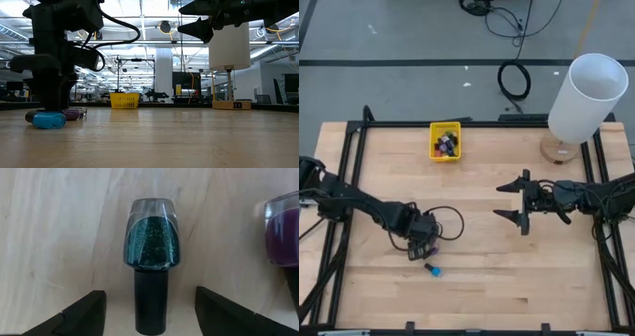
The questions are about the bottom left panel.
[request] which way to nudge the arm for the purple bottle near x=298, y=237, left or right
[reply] Right.
